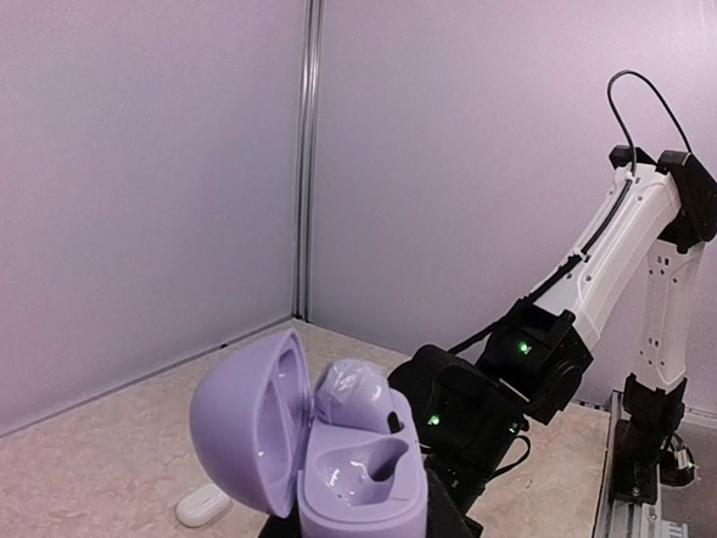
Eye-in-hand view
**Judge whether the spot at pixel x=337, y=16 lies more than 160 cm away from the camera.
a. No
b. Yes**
a.

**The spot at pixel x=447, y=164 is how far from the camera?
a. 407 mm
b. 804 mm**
b.

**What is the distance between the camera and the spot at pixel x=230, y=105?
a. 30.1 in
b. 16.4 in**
a.

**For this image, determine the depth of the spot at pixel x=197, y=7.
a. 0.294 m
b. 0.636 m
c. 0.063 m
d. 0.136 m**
b.

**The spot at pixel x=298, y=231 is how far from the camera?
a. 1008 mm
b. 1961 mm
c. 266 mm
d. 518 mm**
a.

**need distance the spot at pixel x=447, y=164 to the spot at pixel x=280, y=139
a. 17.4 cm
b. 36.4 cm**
b.

